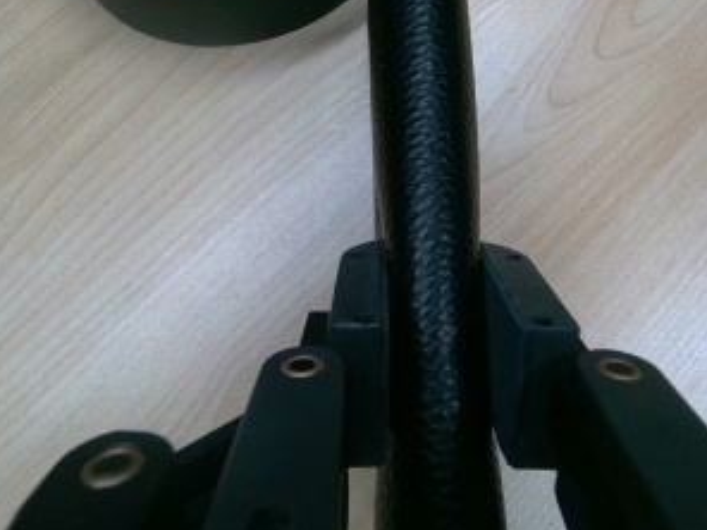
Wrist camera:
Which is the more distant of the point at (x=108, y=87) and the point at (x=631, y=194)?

the point at (x=108, y=87)

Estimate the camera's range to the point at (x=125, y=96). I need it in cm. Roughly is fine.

21 cm

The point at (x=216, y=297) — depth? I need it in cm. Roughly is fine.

19 cm

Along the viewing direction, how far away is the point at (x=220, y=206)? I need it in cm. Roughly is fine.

20 cm

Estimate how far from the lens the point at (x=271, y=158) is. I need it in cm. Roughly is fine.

20 cm

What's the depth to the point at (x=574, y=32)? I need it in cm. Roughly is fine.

20 cm

